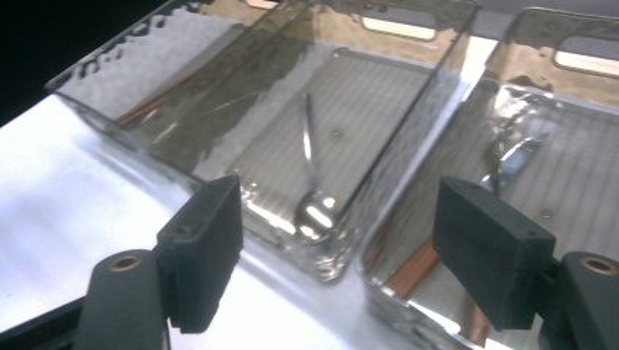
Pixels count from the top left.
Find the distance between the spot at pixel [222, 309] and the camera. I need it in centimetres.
About 23 cm
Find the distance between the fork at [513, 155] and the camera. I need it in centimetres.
About 26 cm
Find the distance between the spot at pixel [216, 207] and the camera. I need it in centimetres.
About 8 cm
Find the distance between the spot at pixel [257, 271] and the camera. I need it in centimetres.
About 24 cm
